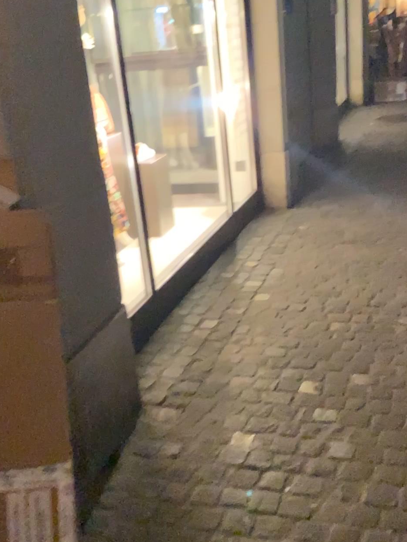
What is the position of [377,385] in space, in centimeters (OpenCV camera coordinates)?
(69, 45, 270)

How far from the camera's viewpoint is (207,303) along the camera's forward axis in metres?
3.64

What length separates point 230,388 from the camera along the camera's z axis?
2793 mm

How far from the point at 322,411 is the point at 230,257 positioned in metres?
1.88

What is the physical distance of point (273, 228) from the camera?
4.86 metres

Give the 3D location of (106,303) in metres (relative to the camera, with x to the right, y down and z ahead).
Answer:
(-0.33, 0.11, 2.37)

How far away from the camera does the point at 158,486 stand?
220cm

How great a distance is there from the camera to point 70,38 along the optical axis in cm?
208

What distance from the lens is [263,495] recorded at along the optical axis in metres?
2.10

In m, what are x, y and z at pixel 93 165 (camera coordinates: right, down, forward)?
(-0.36, -0.34, 2.30)

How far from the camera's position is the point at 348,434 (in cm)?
239

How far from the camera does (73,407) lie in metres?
2.26

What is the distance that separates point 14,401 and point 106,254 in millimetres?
780

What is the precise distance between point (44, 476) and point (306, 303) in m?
2.08

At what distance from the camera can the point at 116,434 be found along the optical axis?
237 centimetres
